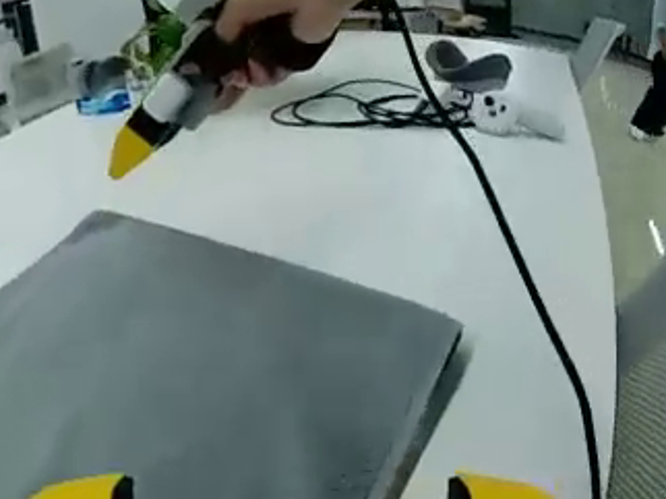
How far apart are the white worktop located at x=344, y=214 and pixel x=284, y=249 in real space, point to point?
0.071m.

How far apart are pixel x=135, y=458 and pixel x=551, y=44 in real space, point to point?
6.703m.

How far apart are pixel x=201, y=483 and pixel x=271, y=94 in real space, point to point?
0.712m.

How far apart are pixel x=602, y=493 and pixel x=325, y=261 in real space, point to point?
0.244m.

Does the camera see the white worktop located at x=344, y=214 at a greater distance than pixel x=271, y=94? Write 1 for yes and 0 for no.
0

